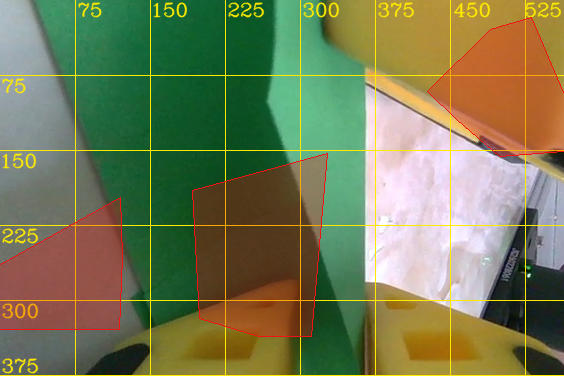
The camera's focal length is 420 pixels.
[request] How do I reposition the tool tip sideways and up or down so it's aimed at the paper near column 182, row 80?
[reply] 2 centimeters left / 5 centimeters up.
